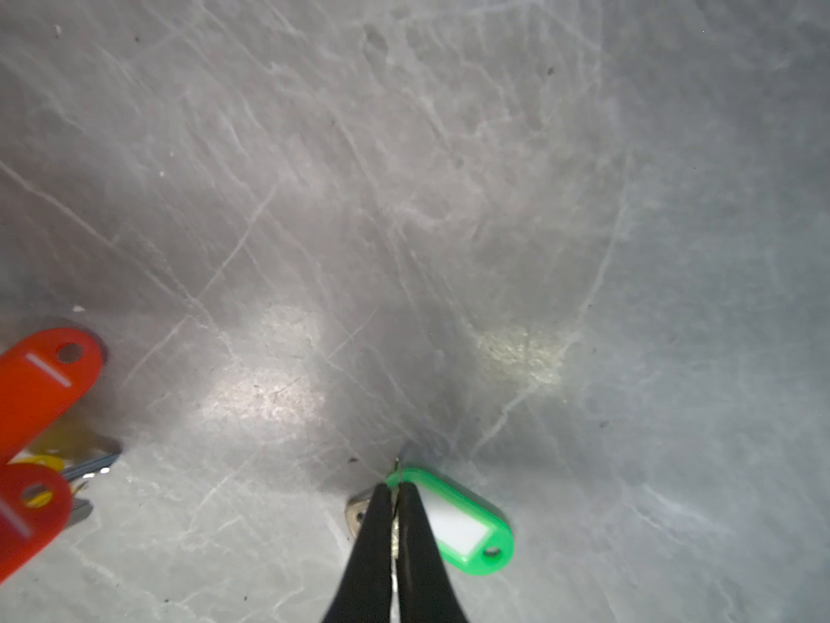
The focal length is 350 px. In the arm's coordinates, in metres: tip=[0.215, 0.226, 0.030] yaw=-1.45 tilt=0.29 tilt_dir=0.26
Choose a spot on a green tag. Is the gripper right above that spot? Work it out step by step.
Green tag: pixel (473, 537)
Where the gripper would land: (392, 459)
Gap right in the image ≈ 0.026 m
Gap up in the image ≈ -0.025 m
Image right, in the arm's axes = (cos(yaw), sin(yaw)) = (cos(-1.45), sin(-1.45)) = (0.121, -0.993)
Image up, in the arm's axes = (-sin(yaw), cos(yaw)) = (0.993, 0.121)
Move = gap right · image right + gap up · image up = 0.026 · (0.121, -0.993) + (-0.025) · (0.993, 0.121) = (-0.022, -0.029) m
Goal = tip + move = (0.215, 0.226) + (-0.022, -0.029) = (0.193, 0.197) m
Distance to move = √((-0.022)² + (-0.029)²) = 0.036 m
Lined up (within 0.02 m)? 0.036 ≥ 0.02, so no
